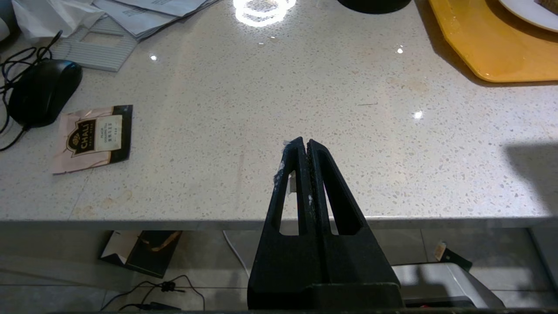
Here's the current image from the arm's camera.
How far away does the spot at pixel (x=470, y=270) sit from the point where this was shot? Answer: It's 103.1 cm away.
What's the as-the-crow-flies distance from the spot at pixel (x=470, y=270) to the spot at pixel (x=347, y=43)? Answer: It comes to 104.3 cm.
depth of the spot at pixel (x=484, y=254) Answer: Estimated at 105.5 cm.
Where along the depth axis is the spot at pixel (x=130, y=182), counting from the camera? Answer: 32.8 cm.
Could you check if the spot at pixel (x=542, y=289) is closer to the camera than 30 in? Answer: No
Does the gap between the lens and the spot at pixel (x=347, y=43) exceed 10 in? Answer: Yes
